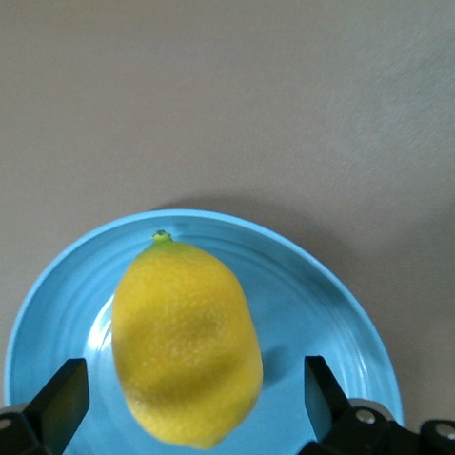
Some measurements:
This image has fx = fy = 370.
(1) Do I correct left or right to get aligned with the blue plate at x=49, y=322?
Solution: Left
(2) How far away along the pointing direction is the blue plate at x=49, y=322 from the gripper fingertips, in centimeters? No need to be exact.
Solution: ~3 centimeters
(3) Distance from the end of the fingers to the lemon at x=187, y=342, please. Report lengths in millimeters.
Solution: ~39 millimeters
